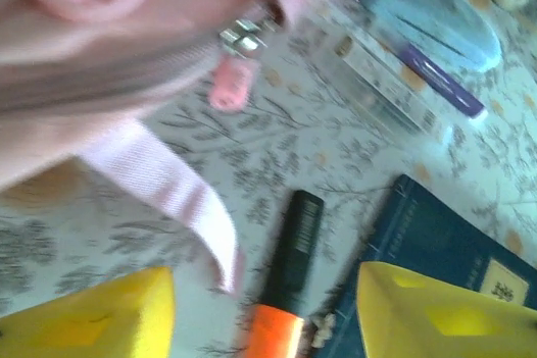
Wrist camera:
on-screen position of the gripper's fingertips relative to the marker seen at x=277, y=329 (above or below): above
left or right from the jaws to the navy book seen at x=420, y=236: right
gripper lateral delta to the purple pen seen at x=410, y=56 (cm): 12.9 right
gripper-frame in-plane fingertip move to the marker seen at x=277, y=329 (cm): 0.8 right, then 11.0 down
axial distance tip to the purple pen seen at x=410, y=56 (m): 0.272
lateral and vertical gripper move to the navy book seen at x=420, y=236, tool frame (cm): 11.0 right, then 11.0 down
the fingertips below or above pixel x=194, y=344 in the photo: above
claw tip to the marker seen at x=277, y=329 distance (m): 0.134
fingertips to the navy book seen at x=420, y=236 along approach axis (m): 0.150
